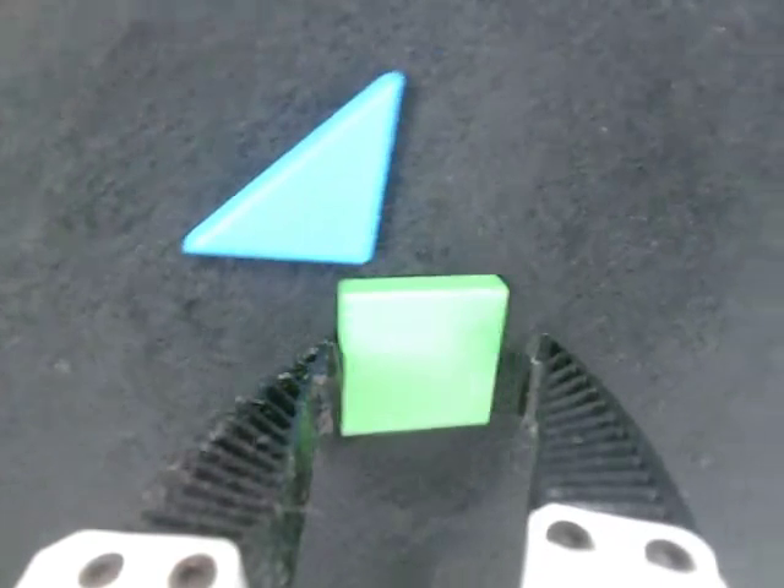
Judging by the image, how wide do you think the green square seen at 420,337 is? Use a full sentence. The width across the green square seen at 420,337 works out to 3.5 centimetres.
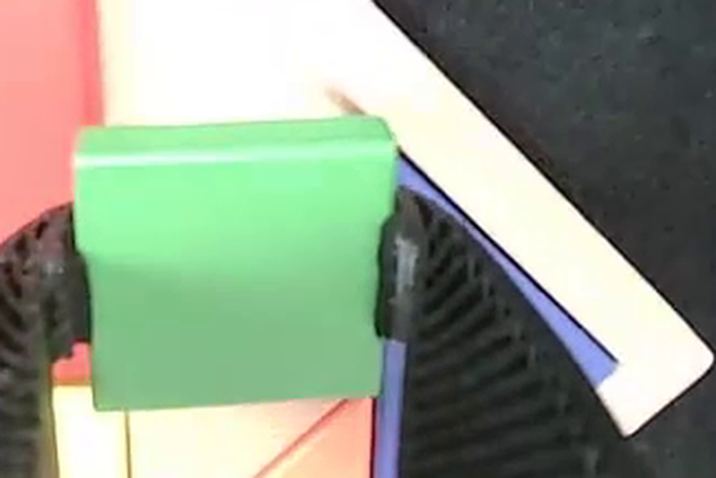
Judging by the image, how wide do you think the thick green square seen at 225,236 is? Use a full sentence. The width across the thick green square seen at 225,236 works out to 3.6 centimetres.
